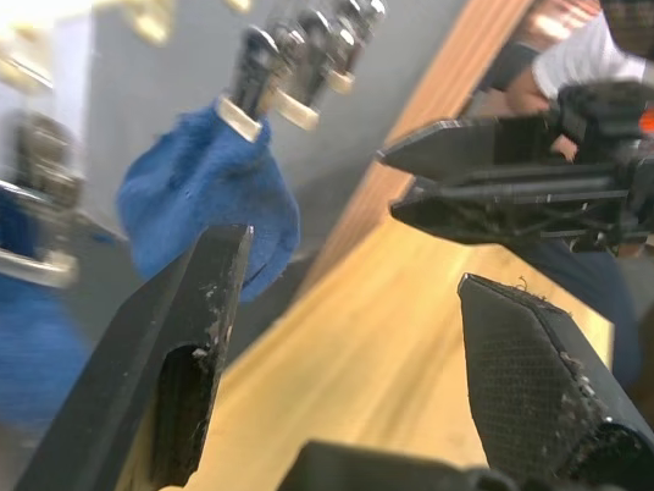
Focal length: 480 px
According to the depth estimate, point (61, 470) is 4.6 centimeters from the camera.
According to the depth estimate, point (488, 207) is 16.5 centimeters from the camera.
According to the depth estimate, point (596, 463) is 6.3 centimeters from the camera.
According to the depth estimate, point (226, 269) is 7.6 centimeters from the camera.
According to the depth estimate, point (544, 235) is 17.3 centimeters from the camera.
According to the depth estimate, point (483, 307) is 9.6 centimeters from the camera.
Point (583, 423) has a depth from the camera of 6.4 centimeters.
